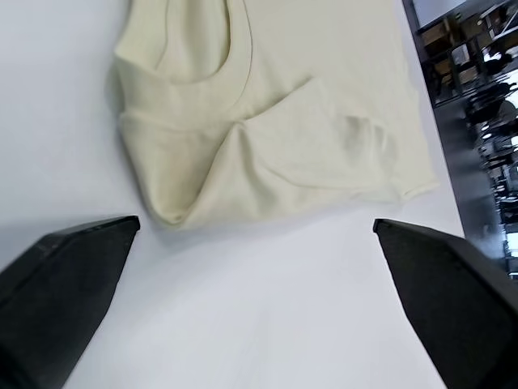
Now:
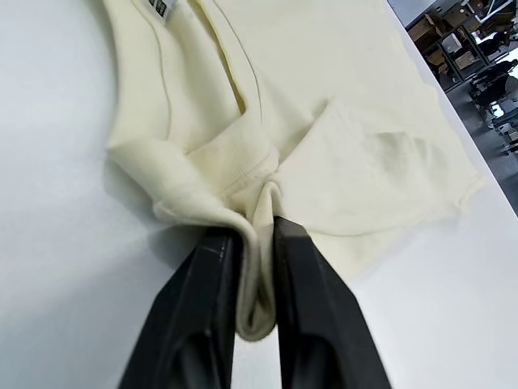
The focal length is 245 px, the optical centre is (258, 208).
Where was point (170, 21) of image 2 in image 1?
out of view
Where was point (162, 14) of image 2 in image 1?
out of view
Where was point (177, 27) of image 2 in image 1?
out of view
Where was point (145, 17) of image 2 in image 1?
out of view
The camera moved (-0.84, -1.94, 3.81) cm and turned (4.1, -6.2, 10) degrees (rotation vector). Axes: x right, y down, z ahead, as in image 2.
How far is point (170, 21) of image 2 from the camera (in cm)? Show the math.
Match in image 1: out of view, so can't triangulate
Depth by eye ≈ 11.7 cm
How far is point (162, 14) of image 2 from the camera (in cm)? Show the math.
Match in image 1: out of view, so can't triangulate
Depth by eye ≈ 11.6 cm
